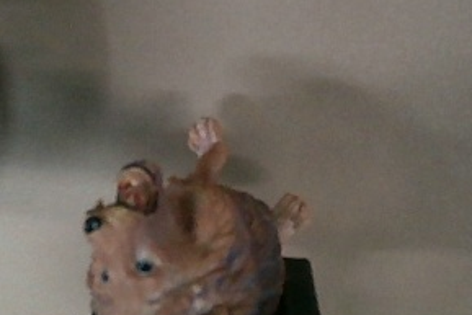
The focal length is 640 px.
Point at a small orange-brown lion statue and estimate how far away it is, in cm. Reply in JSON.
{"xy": [182, 279], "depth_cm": 10.4}
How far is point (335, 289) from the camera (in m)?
0.20
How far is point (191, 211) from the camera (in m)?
0.11
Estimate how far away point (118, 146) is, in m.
0.20
